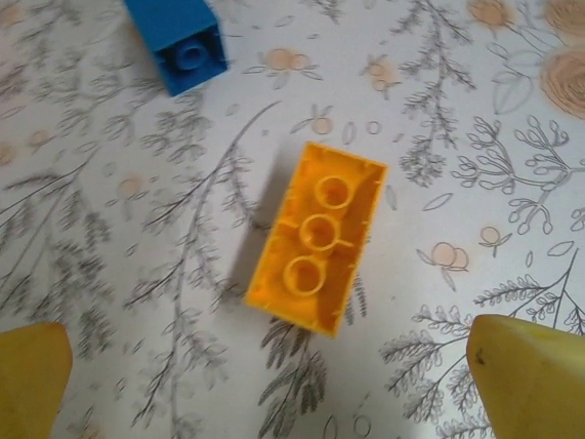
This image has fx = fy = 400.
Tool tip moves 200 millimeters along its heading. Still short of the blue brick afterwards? No.
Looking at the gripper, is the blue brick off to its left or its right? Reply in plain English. Easy: left.
